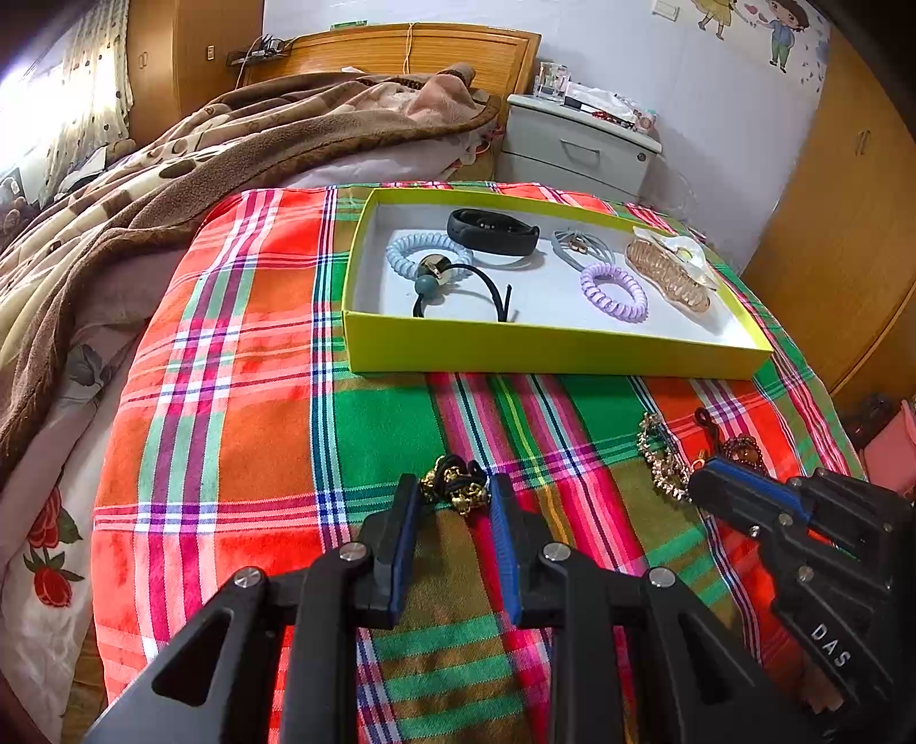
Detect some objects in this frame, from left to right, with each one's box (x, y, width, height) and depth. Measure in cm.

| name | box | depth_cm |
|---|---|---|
| yellow shallow box | [342, 188, 430, 191] | 14.0 |
| light blue coil hair tie | [386, 231, 87, 50] | 20.3 |
| black elastic hair tie | [413, 262, 99, 60] | 18.2 |
| black wristband | [447, 208, 92, 49] | 20.1 |
| gray nightstand | [496, 95, 166, 106] | 69.2 |
| purple coil hair tie | [581, 263, 66, 60] | 20.3 |

